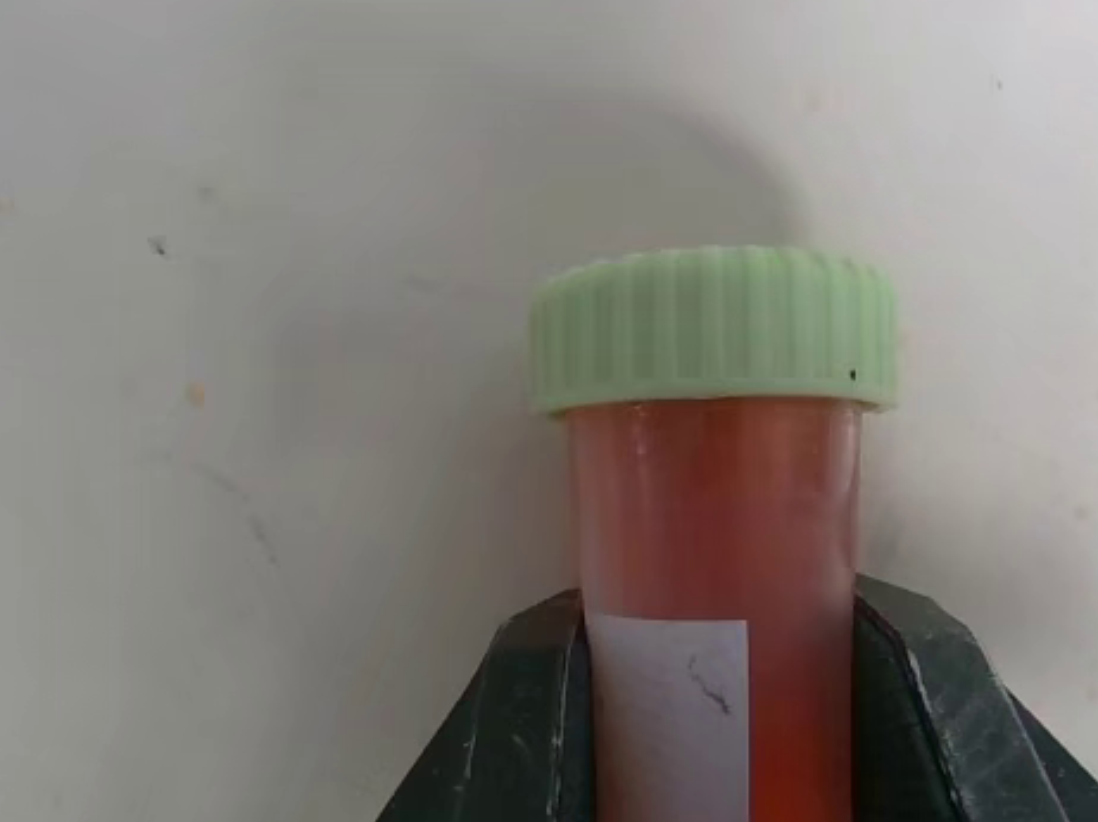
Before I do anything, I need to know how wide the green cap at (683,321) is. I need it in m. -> It's about 0.012 m across.
